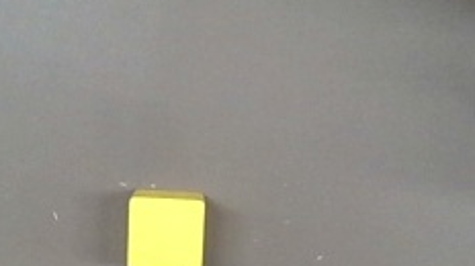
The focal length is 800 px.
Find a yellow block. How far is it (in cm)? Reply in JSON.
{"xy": [168, 219], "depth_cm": 52.5}
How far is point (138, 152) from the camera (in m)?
0.568
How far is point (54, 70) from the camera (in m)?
0.560
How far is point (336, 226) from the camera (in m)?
0.573
